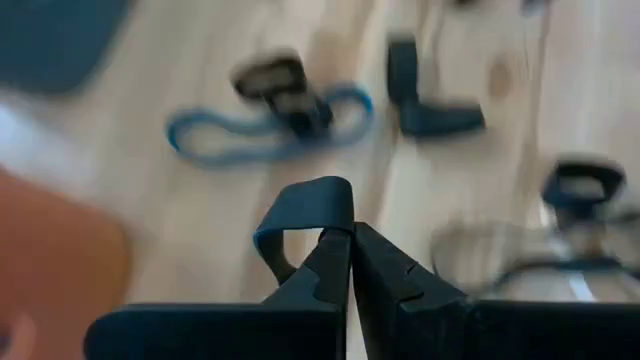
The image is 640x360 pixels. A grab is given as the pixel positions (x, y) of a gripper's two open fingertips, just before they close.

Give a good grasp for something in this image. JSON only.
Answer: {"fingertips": [[257, 61], [338, 137]]}

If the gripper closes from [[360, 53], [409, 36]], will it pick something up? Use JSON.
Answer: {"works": false, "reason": "slips"}

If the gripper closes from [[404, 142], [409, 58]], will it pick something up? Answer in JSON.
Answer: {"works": false, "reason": "finger_hits_object"}

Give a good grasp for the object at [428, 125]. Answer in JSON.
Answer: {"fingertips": [[375, 99], [433, 89]]}

